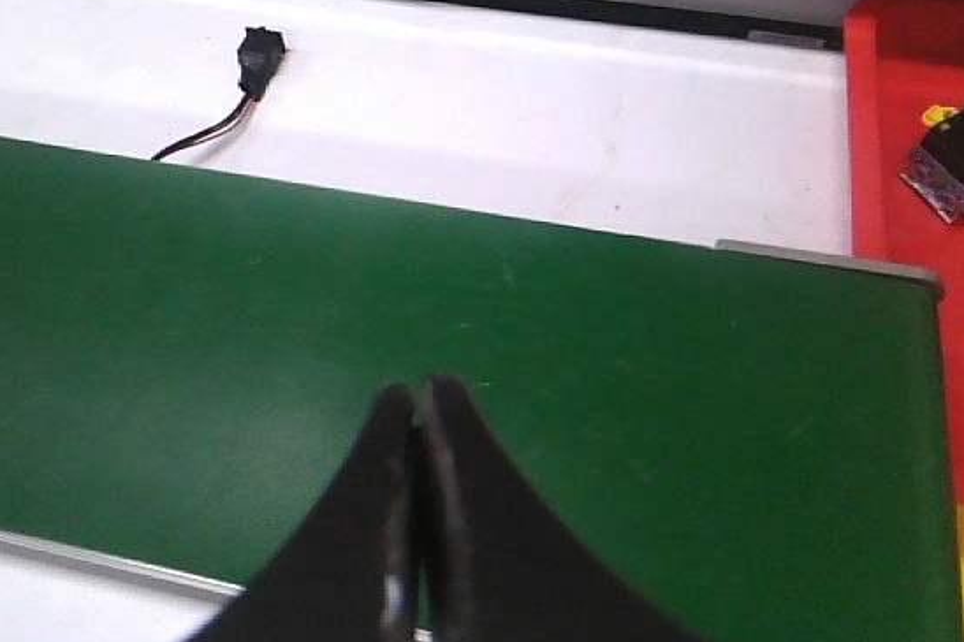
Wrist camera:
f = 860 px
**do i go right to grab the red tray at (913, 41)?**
Yep

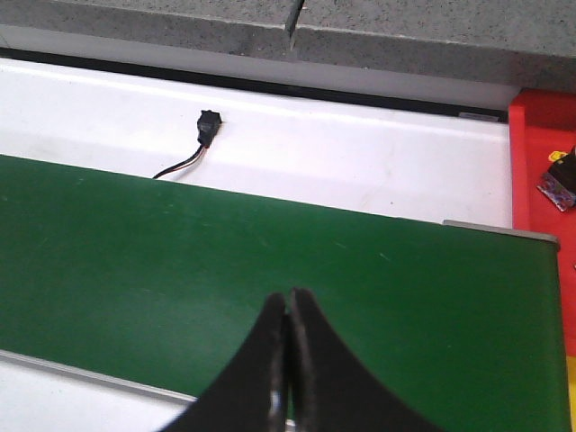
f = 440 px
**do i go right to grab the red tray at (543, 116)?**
Yep

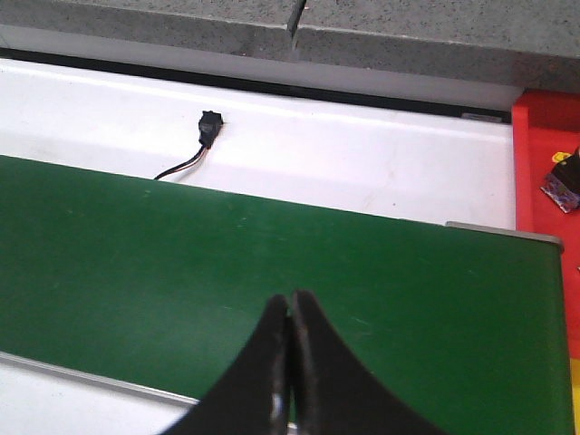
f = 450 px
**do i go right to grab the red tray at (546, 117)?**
Yep

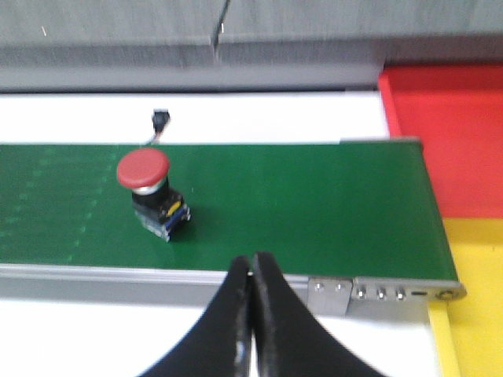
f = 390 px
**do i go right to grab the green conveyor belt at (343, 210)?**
Yep

